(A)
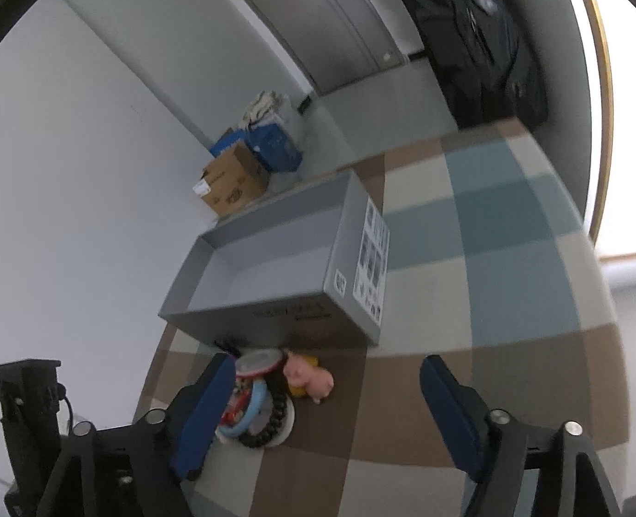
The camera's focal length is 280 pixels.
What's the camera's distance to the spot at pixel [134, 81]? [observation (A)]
Approximately 0.939 m.
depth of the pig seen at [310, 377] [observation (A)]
Approximately 0.157 m.
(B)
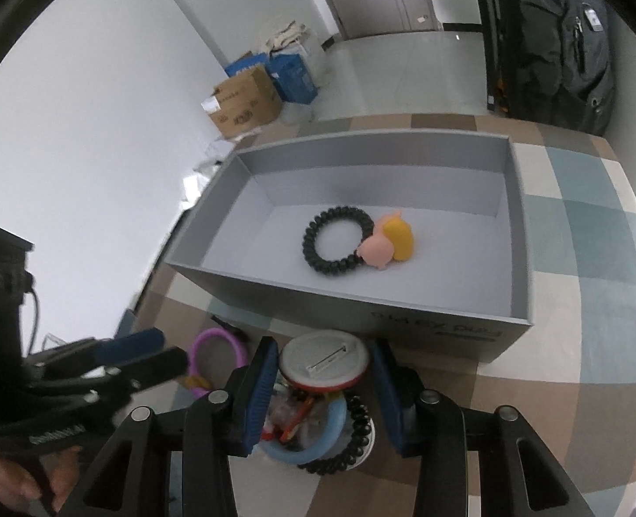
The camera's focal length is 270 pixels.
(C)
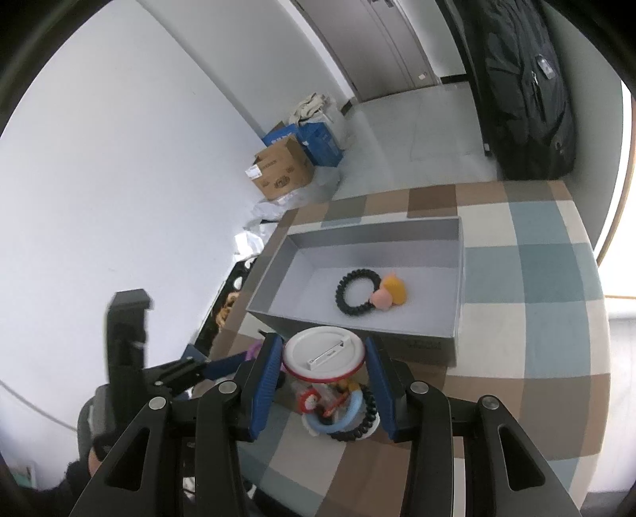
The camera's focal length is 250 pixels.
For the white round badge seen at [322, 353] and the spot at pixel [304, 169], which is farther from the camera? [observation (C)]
The spot at pixel [304, 169].
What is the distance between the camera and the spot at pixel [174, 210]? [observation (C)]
Approximately 0.874 m.
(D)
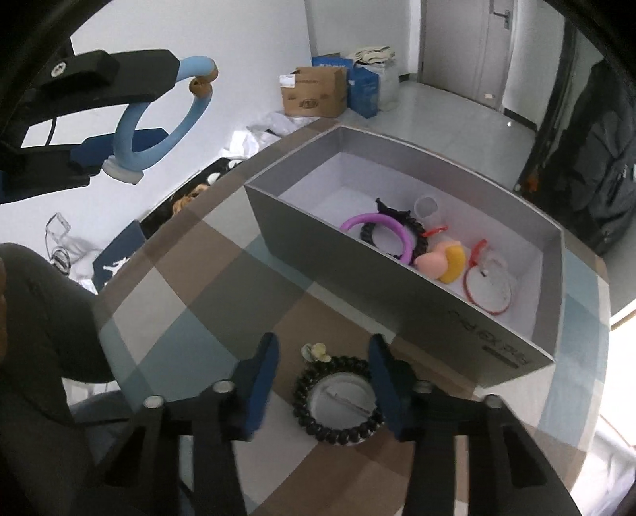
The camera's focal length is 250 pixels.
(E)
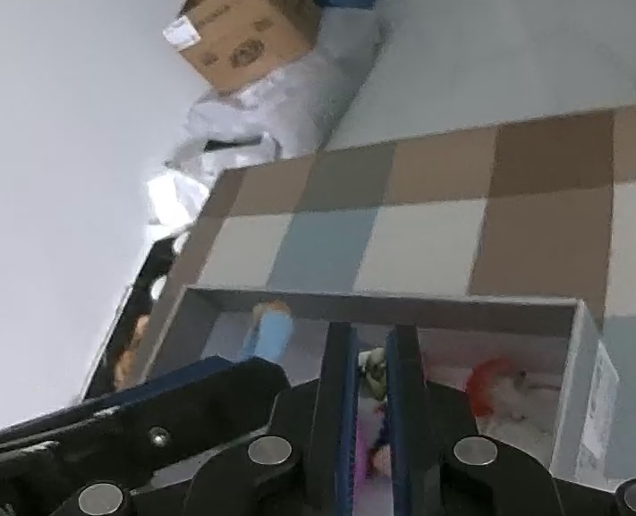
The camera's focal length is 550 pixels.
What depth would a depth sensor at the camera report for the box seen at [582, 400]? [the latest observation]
Approximately 0.134 m.
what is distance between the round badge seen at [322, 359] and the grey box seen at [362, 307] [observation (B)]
Approximately 0.038 m.
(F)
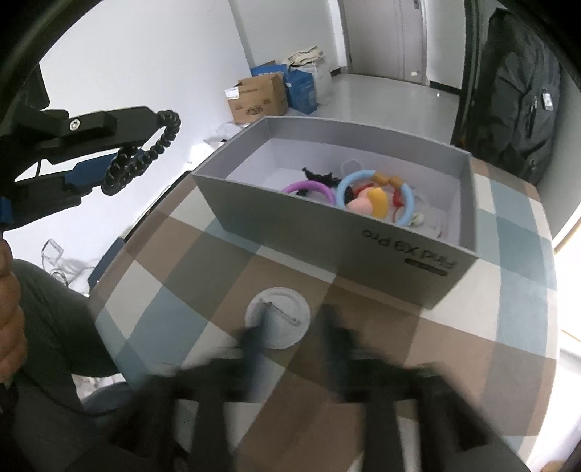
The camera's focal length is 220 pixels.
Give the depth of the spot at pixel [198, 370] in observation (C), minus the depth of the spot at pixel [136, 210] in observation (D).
-0.519 m.
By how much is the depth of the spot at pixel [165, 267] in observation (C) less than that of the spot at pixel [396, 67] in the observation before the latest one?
0.241 m.
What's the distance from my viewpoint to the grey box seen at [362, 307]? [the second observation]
Approximately 0.091 m.
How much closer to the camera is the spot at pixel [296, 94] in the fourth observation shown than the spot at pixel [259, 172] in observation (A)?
0.339 m.
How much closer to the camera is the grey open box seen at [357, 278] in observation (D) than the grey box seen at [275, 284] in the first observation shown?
0.136 m.
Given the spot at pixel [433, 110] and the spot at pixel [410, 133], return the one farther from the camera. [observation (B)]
The spot at pixel [433, 110].
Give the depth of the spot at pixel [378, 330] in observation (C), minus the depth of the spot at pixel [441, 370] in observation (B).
0.027 m.
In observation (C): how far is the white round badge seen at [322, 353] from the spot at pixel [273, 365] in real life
Approximately 0.026 m.
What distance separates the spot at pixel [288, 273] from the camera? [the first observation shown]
Approximately 0.254 m.
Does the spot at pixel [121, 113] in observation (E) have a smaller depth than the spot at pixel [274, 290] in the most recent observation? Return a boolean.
False
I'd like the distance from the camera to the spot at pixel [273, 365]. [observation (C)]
Approximately 0.099 m.
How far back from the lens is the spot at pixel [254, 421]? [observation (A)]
Approximately 0.168 m.
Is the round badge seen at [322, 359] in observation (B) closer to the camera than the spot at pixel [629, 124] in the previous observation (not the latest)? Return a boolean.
True
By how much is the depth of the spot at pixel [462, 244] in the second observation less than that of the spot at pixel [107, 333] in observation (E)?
0.949 m.
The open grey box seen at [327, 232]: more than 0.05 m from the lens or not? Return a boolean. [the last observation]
True
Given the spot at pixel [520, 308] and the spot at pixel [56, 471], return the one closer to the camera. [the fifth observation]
The spot at pixel [56, 471].
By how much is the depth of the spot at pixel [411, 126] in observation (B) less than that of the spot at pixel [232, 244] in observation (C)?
0.904 m.
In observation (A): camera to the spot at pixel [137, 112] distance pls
Approximately 0.964 m.
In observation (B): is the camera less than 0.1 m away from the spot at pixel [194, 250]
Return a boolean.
False
